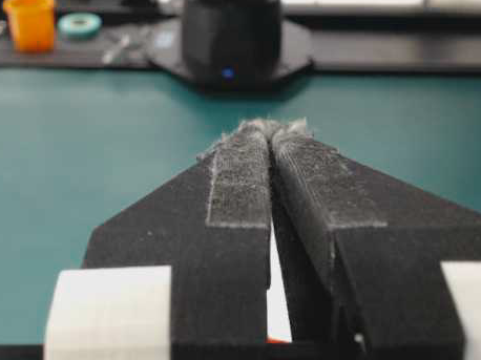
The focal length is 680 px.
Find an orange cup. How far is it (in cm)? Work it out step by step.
Position in the image: (30, 20)
Opposite edges: (7, 22), (55, 22)
Apparent size = 55 − 7 = 48 px
Real size ≈ 5.9 cm
Distance = focal length × real size / apparent size = 680 × 5.9 / 48 = 83.6 cm
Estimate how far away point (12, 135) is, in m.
0.700
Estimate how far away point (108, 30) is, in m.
0.923
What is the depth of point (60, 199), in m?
0.612
